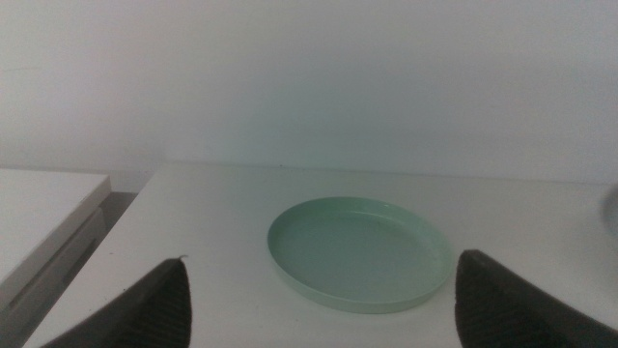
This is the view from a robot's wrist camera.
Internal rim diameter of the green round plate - 7.0 in
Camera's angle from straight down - 65°
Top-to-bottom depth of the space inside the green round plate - 0.6 in
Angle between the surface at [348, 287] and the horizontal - 0°
